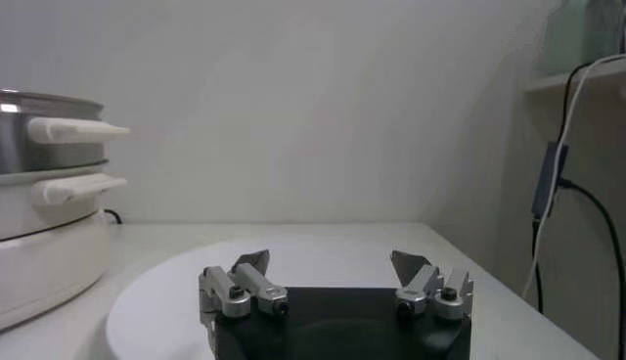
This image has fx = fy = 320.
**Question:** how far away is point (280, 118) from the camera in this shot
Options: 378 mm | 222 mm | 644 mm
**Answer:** 644 mm

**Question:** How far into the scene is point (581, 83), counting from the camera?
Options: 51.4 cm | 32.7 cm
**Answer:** 51.4 cm

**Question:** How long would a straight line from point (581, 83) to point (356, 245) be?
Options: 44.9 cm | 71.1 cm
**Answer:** 44.9 cm

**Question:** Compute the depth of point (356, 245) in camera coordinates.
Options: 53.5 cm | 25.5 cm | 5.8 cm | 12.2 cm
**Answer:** 53.5 cm

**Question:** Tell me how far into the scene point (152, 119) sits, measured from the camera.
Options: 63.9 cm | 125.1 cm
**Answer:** 63.9 cm

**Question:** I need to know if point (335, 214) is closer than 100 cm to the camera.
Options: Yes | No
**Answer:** Yes

